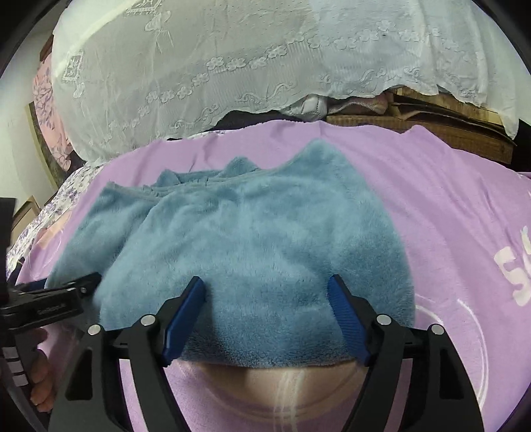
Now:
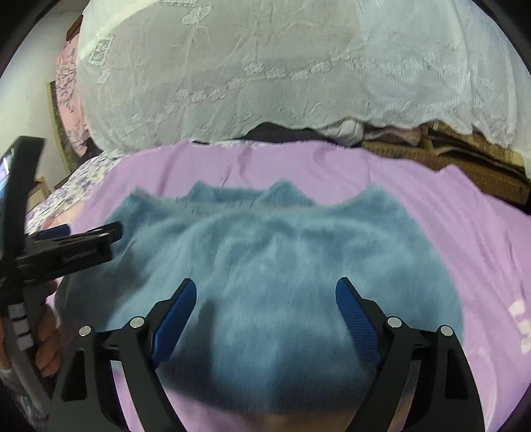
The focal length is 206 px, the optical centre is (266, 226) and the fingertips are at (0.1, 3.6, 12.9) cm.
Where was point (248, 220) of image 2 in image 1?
[199, 192]
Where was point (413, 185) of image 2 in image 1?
[369, 144]
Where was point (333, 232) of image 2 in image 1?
[275, 189]
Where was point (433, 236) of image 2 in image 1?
[390, 186]
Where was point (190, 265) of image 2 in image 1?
[149, 235]
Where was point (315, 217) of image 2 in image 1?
[258, 179]
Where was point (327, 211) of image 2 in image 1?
[270, 172]
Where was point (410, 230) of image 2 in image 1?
[345, 176]
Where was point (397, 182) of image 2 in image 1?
[350, 142]
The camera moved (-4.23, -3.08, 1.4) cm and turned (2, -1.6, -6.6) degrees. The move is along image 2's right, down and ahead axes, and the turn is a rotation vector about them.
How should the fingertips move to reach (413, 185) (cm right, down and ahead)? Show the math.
In image 1: (369, 144)
Lens distortion: too large to triangulate
Depth: about 22.8 cm
Right of the camera: about 20.5 cm
Down from the camera: about -5.6 cm
Offset = (right, down, depth) - fingertips = (20.5, -5.6, 22.8) - (0.1, 3.6, 12.9) = (20.4, -9.2, 9.9) cm
Between the fingers? no
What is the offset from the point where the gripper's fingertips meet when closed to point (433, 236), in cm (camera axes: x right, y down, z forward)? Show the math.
In image 1: (390, 186)
Lens distortion: too large to triangulate
Depth: about 17.1 cm
Right of the camera: about 18.4 cm
Down from the camera: about 1.1 cm
Offset = (right, down, depth) - fingertips = (18.4, 1.1, 17.1) - (0.1, 3.6, 12.9) = (18.3, -2.5, 4.2) cm
Between the fingers? no
